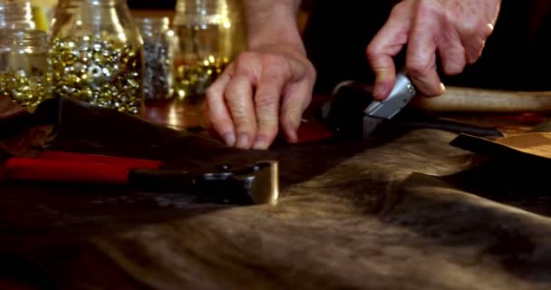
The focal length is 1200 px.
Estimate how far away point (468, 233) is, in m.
0.860
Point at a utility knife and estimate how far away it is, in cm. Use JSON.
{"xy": [389, 103], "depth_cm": 124.2}
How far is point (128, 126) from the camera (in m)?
1.109
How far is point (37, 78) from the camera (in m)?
1.295
